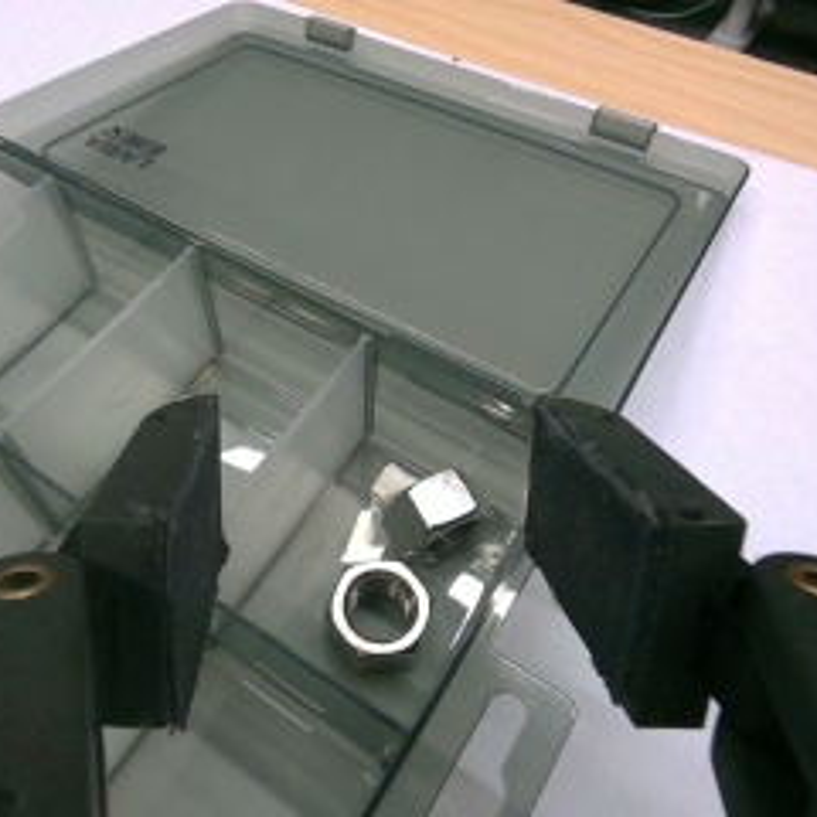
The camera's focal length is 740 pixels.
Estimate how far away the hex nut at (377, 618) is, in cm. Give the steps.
Actual span: about 2.1 cm
Edges: (377, 563), (377, 668)
Span in pixels = 668 - 563 = 105 px
Depth = focal length * actual span / span in pixels = 740 * 2.1 / 105 = 14.8 cm
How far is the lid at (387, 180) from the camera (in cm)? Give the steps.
Actual span: about 20.4 cm
Edges: (93, 65), (679, 295)
Span in pixels = sqrt((679 - 93)^2 + (295 - 65)^2) = 630 px
Depth = focal length * actual span / span in pixels = 740 * 20.4 / 630 = 24.0 cm
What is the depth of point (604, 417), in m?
0.093
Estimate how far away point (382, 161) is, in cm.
24.5
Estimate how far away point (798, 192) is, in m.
0.234
